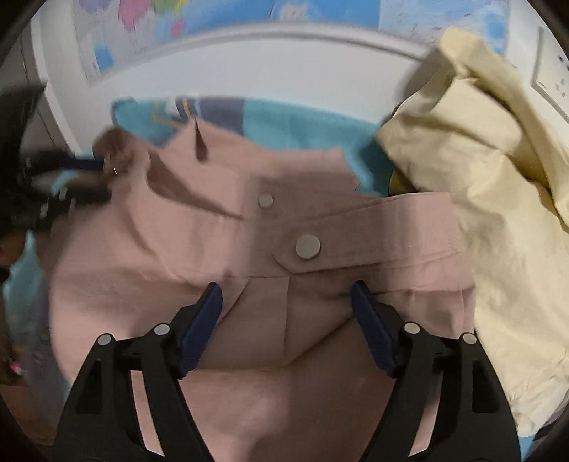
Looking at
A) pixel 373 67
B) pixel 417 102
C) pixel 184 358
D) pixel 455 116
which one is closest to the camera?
pixel 184 358

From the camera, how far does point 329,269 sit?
5.02 inches

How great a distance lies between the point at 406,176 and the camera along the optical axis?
16.1 cm

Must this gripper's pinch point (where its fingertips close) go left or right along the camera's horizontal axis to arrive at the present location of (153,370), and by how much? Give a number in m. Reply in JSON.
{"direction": "left", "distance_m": 0.044}

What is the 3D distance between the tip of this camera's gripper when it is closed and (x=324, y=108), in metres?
0.239

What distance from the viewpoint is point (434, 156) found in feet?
0.411

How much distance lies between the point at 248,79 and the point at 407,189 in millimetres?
260

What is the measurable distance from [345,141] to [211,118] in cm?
22.0

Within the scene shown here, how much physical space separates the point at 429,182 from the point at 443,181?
0.044 feet

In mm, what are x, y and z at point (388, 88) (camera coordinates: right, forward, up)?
(121, 196, 165)

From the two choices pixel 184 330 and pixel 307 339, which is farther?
pixel 307 339

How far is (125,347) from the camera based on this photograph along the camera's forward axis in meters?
0.061

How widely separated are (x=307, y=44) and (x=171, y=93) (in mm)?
287

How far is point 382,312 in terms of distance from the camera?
0.277ft

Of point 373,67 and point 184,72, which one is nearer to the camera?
point 373,67

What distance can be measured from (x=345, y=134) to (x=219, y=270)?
0.223m

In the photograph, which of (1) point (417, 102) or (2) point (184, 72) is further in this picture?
(2) point (184, 72)

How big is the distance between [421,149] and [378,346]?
139 mm

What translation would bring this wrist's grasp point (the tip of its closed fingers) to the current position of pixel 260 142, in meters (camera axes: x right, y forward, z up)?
(-0.036, 0.176, 0.167)

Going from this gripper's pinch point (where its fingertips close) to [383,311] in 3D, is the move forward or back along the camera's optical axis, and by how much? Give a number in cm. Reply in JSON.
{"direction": "back", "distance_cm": 4.4}

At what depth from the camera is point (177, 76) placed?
0.955ft

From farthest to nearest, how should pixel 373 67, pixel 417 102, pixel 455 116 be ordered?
pixel 373 67
pixel 417 102
pixel 455 116

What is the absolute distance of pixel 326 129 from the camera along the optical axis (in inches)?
10.23

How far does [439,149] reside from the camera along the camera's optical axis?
121 millimetres

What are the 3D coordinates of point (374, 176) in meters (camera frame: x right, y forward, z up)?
(0.117, 0.265, 0.071)

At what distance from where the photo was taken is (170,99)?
33.0 centimetres

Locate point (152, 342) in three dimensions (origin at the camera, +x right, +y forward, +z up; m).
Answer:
(-0.050, 0.065, -0.042)
